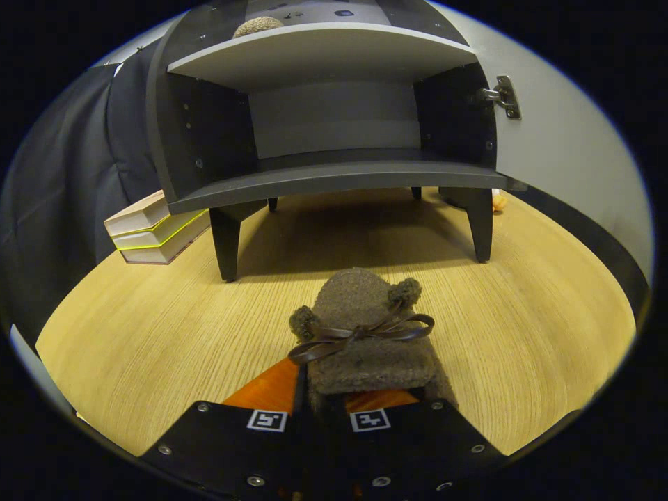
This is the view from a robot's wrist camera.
Q: The point at (184, 216) and the shoe cabinet at (327, 181): which of them is farther from the lens?
A. the shoe cabinet at (327, 181)
B. the point at (184, 216)
A: B.
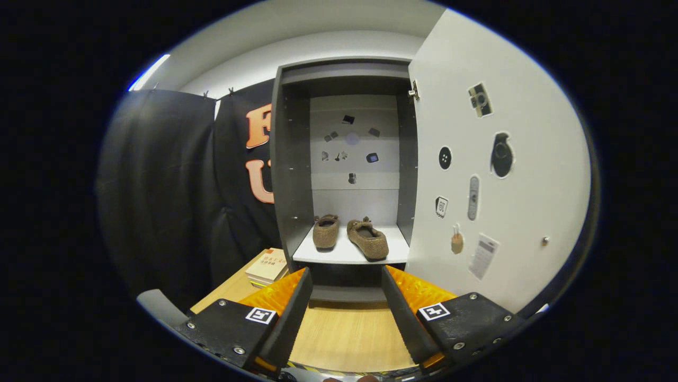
Q: The point at (231, 88) and the point at (286, 89): which of them is farther from the lens?
A. the point at (231, 88)
B. the point at (286, 89)
A: A.
